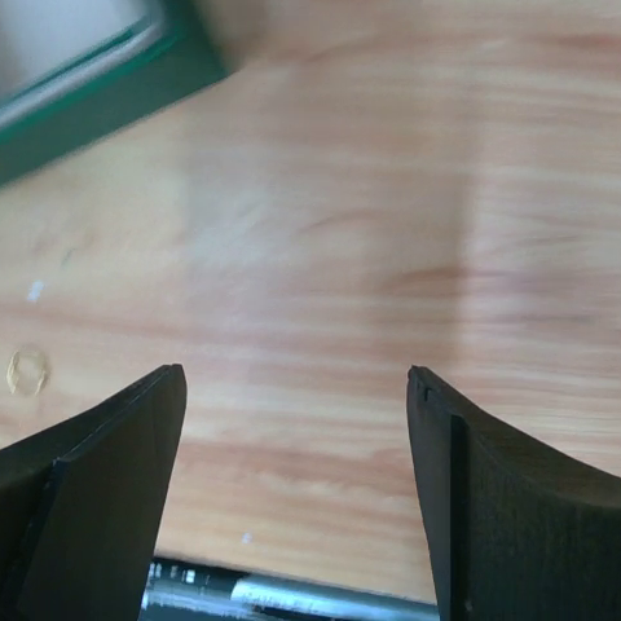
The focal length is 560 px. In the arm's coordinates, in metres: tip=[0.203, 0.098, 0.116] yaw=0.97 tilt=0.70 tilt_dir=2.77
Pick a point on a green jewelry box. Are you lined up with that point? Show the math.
Green jewelry box: at (157, 61)
Where the gripper would land if lowered straight down: (346, 308)
Offset right in the image ≈ -0.058 m
Offset up in the image ≈ 0.094 m
Image right, in the arm's axes = (cos(yaw), sin(yaw)) = (cos(0.97), sin(0.97)) = (0.565, 0.825)
Image up, in the arm's axes = (-sin(yaw), cos(yaw)) = (-0.825, 0.565)
Move = offset right × image right + offset up × image up = -0.058 × (0.565, 0.825) + 0.094 × (-0.825, 0.565) = (-0.110, 0.005) m
Target = tip + move = (0.203, 0.098) + (-0.110, 0.005) = (0.093, 0.103) m
Distance to move = √((-0.110)² + 0.005²) = 0.110 m
Lined up (within 0.02 m)? 0.110 ≥ 0.02, so no
